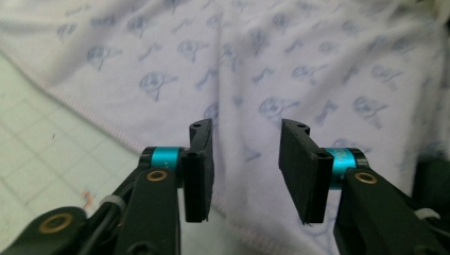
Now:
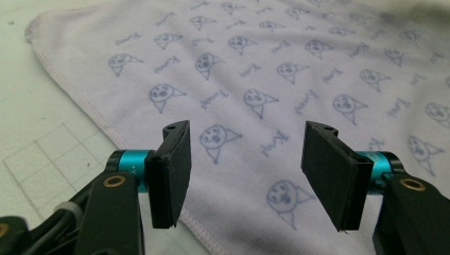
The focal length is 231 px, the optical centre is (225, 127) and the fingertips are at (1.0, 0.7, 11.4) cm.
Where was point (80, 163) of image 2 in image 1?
[45, 135]
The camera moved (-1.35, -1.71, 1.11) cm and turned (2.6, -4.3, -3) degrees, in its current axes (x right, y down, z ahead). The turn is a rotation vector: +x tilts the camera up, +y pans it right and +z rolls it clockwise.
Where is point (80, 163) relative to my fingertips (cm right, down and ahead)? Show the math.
Match in image 1: (45, 135)
Lens distortion: small
Corrected for the turn = (45, 135) rotated by (-2.6, 4.3, 3) degrees = (71, 136)
Parallax in y = 136 − 163 = -27 px
Pixels from centre = 136 − 127 = 9 px
Depth = (focal length × move down − pixels from centre × move ahead) ÷ parallax = (231 × (-1.71) − 9 × 1.11) ÷ (-27) = (-395.01 − 9.99) ÷ (-27) = -405 ÷ (-27) = 15.0 cm
Right of the camera = (x − centre x) × depth ÷ focal length = (80 − 225) × 15.0 ÷ 231 = -9.4 cm
Down from the camera = (y − centre y) × depth ÷ focal length = (163 − 127) × 15.0 ÷ 231 = 2.3 cm
Offset = (right, down, depth) − fingertips = (-9.4, 2.3, 15.0) − (1.0, 0.7, 11.4) = (-10.4, 1.6, 3.6) cm
Between the fingers? no
